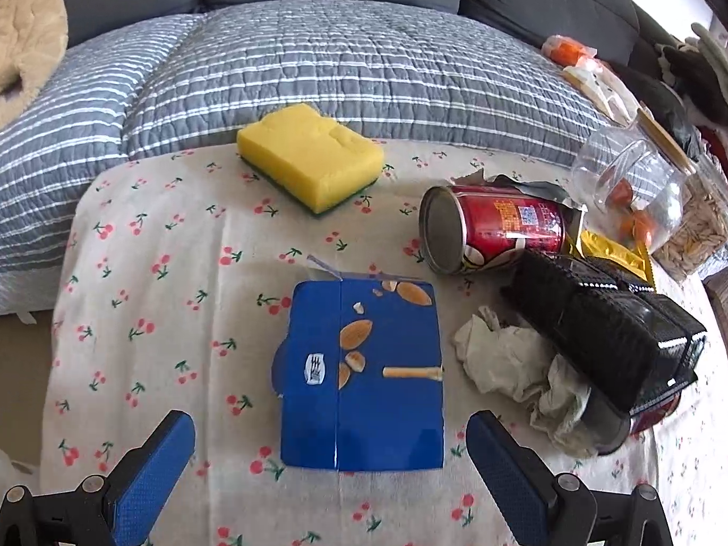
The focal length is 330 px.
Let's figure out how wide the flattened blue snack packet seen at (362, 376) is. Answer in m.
About 0.074 meters, judging by the image.
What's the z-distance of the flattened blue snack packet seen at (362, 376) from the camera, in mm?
It's 136 millimeters away.
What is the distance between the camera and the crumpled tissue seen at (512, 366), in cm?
Roughly 14.2 centimeters.
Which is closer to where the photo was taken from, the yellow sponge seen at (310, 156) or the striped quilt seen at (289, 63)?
The yellow sponge is closer.
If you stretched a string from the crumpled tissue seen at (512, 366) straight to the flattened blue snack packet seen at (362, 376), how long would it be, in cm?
It comes to 7.6 centimeters.
